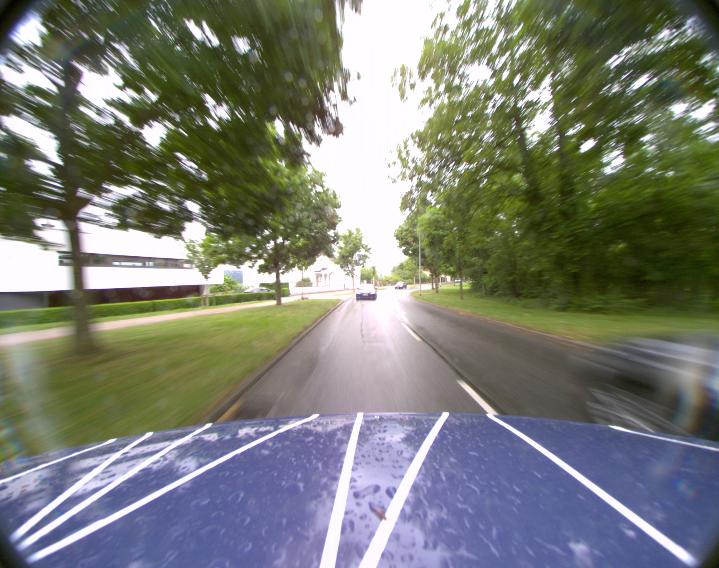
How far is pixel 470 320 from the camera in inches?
424

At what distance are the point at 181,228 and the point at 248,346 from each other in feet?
10.2

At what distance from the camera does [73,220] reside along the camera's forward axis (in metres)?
4.03

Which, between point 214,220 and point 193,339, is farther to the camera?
point 193,339

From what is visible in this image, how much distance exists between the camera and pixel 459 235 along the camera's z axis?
45.8 ft

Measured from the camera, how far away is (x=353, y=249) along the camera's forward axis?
115 feet

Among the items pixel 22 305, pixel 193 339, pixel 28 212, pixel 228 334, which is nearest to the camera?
pixel 28 212

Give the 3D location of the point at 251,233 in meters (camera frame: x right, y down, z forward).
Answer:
(-2.78, -1.34, 6.38)

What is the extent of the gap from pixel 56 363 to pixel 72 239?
7.00ft

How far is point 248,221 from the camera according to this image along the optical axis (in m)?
6.04

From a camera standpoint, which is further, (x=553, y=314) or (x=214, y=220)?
(x=553, y=314)

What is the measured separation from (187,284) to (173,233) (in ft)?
79.9

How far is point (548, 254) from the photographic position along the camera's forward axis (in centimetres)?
987

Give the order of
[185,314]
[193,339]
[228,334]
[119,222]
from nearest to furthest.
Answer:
[119,222] < [193,339] < [228,334] < [185,314]

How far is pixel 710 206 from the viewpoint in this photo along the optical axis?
7.87m

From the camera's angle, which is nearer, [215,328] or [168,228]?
[168,228]

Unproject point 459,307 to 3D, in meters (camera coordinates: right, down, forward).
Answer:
(5.49, 1.18, 14.10)

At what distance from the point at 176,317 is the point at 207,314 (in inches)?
73.3

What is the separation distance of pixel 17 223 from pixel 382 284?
189ft

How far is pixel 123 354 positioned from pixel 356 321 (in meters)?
7.34

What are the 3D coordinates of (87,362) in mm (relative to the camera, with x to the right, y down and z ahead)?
(-4590, 1267, 4244)

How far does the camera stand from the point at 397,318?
458 inches

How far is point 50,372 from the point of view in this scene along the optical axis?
389 centimetres
